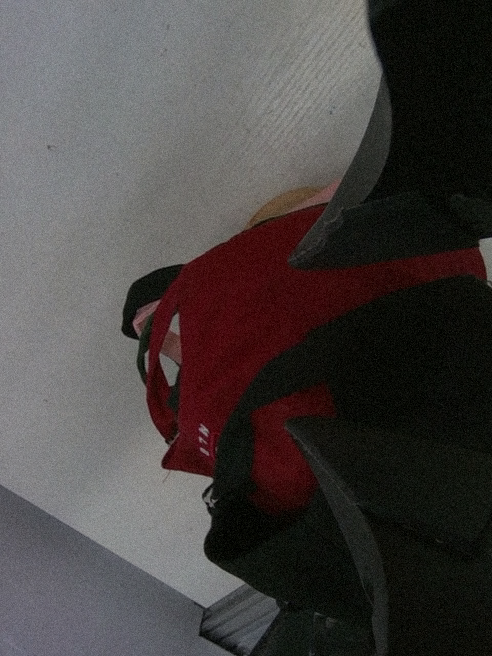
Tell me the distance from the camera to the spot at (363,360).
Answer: Approximately 157 mm
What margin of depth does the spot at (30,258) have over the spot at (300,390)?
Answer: Approximately 273 mm
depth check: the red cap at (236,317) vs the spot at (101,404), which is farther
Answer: The spot at (101,404)
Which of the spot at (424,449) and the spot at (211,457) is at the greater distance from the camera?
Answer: The spot at (211,457)
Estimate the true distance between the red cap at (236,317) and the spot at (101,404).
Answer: Approximately 399 mm
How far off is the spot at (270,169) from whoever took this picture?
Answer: Approximately 353 mm
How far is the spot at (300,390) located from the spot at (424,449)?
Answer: Approximately 56 mm
